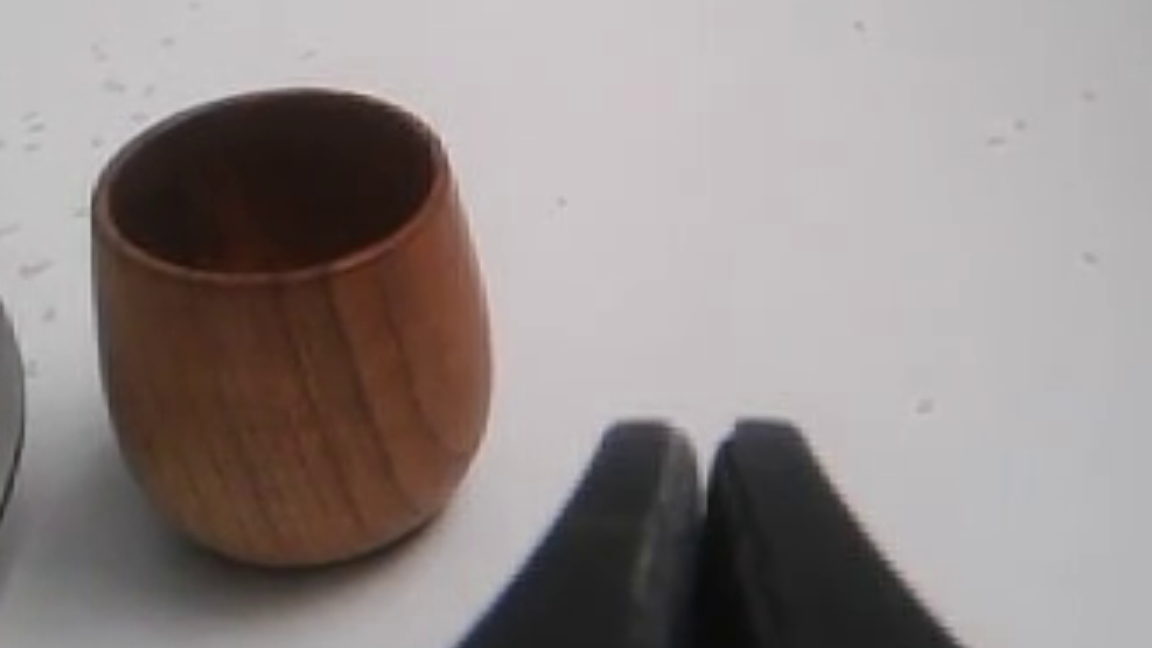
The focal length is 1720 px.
**Question:** What's the distance from my viewpoint to the wooden cup in cm?
**Answer:** 31.0

**Question:** To pick up the wooden cup, how wide is it across in cm?
**Answer:** 7.4

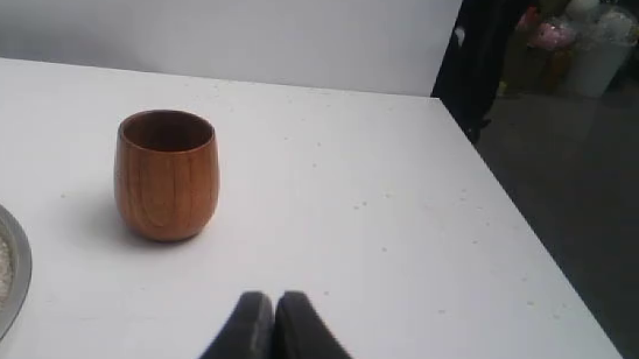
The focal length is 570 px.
**Question:** What's the distance from my viewpoint to the wooden cup in cm?
**Answer:** 38.7

